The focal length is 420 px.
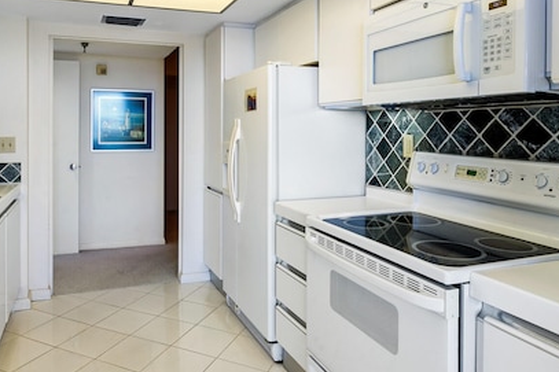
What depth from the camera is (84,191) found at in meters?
4.37

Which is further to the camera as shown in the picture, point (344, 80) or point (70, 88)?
point (70, 88)

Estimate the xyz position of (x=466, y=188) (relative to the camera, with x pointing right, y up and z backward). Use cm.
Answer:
(75, 0, -185)

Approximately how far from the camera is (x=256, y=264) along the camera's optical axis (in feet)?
8.41

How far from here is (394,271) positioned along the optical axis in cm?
142

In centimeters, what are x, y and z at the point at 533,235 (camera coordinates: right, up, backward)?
(87, -16, -162)

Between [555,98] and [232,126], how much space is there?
5.96 ft

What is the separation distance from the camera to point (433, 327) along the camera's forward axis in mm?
1291

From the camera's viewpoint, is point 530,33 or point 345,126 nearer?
point 530,33

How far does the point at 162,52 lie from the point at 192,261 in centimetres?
215

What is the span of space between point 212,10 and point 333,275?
2.02 meters

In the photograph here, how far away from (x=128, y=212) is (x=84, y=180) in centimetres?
59

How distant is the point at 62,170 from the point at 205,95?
1.77 meters

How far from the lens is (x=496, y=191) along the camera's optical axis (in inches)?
67.9

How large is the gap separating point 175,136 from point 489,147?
499 cm

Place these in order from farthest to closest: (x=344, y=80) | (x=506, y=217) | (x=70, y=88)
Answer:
(x=70, y=88) → (x=344, y=80) → (x=506, y=217)

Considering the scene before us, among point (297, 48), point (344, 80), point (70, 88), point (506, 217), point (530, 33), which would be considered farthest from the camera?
point (70, 88)

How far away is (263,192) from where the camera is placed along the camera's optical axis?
240 cm

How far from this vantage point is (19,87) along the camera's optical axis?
2817mm

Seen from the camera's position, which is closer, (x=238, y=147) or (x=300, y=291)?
(x=300, y=291)

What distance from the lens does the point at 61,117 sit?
4000mm

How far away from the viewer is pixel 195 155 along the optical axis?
3.60m

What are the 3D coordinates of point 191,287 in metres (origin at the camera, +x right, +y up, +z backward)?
(-0.75, -0.84, -3.56)
